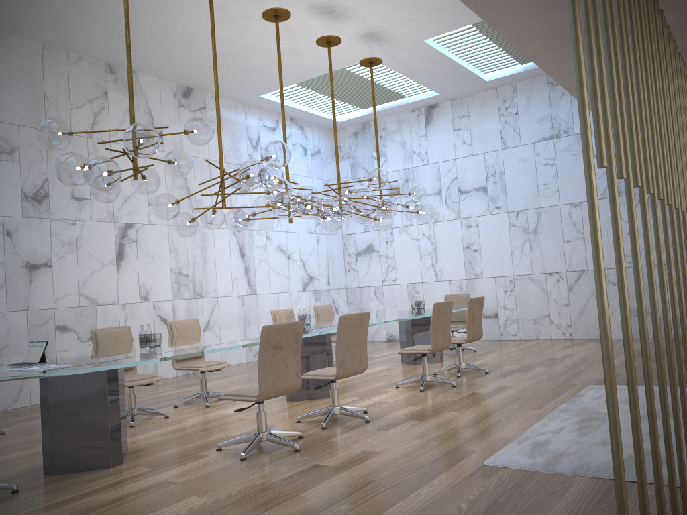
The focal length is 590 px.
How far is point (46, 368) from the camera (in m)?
4.019
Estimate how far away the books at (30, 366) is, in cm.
413.8
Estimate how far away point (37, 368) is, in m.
4.068
